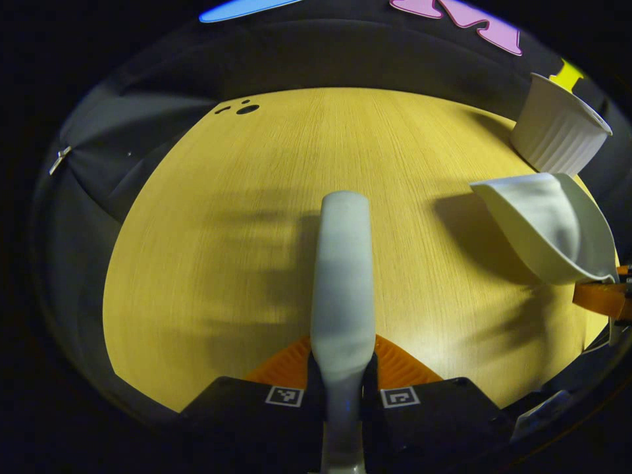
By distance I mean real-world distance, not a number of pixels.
What's the as-the-crow-flies distance from point (243, 372) to point (393, 307)?
=> about 0.148 metres
Point (357, 264) closer than point (513, 274)? Write 1 for yes and 0 for no.
=> 1
Could you work out the distance between point (357, 264) and the broom at (343, 276)?
=> about 0.011 metres
Hey, which is nearer the camera, point (415, 185) or the broom at (343, 276)?
=> the broom at (343, 276)
